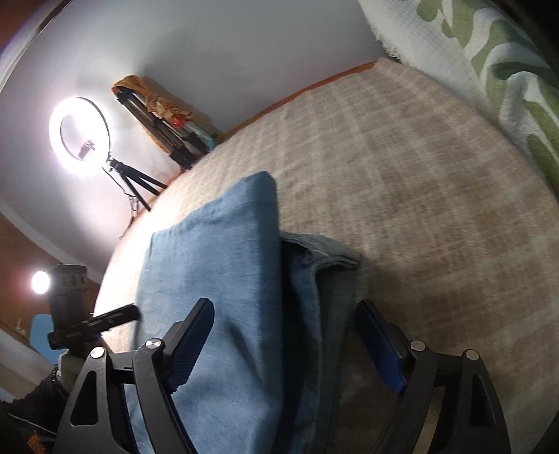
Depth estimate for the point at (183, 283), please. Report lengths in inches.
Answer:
6.2 in.
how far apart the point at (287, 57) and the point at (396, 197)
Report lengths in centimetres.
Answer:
40.3 cm.
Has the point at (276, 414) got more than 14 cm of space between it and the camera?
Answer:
No.
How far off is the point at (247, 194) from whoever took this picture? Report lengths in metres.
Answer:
0.123 m.
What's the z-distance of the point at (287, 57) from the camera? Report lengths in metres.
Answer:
0.328 m.
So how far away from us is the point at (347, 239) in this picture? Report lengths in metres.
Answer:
0.143 m.
